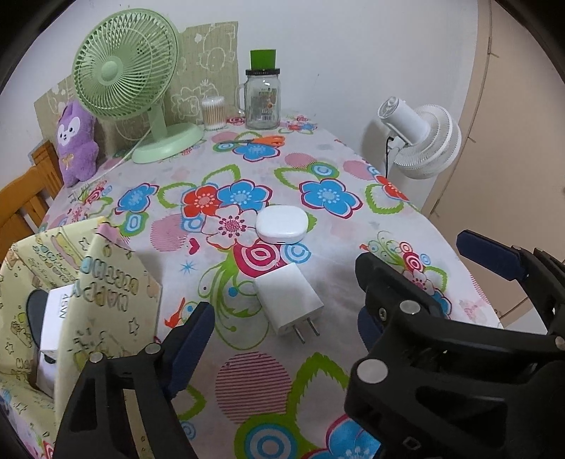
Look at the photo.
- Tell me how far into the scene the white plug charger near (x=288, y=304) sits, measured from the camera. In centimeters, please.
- Approximately 15.5 cm.
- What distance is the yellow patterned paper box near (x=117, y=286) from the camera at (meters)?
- 0.110 m from the camera.
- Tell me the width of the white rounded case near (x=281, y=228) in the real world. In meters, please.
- Around 0.053 m, I'd say.
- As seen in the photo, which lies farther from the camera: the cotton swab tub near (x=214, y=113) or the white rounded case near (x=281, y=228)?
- Farther: the cotton swab tub
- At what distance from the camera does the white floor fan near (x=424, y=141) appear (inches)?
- 19.9 in, roughly.
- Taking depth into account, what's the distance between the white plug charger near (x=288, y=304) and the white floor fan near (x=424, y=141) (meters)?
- They're about 0.661 m apart.
